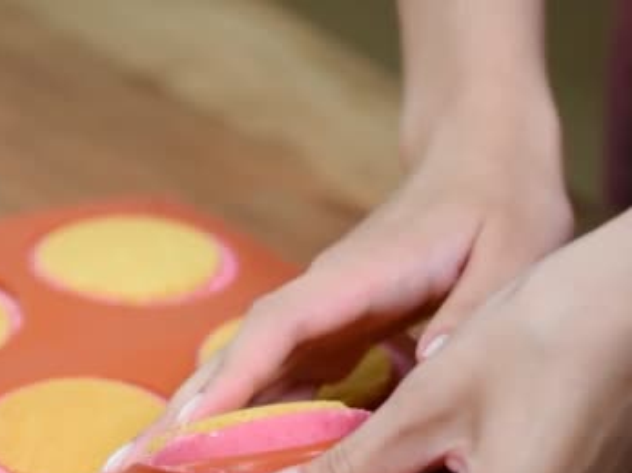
**Depth-wise, the orange silicone mold at (37, 359) or the round cake in mold at (255, 432): which comes first?**
The round cake in mold.

**Depth-wise, the surface at (303, 384) or the surface at (459, 446): which comes first?**
The surface at (459, 446).

**Depth-wise, the surface at (337, 135) or the surface at (536, 126): which comes first?**
The surface at (536, 126).

**Estimate the true distance between the surface at (303, 384) and the round cake in mold at (255, 432). In millimeters, please.**
85 millimeters.

**For the log: distance between the orange silicone mold at (37, 359) and the surface at (459, 446)? In millimeters, please.**
192 millimeters.

**Give me the direct distance from the surface at (337, 135) to the surface at (536, 126). In millimeters, please.**
237 millimeters.

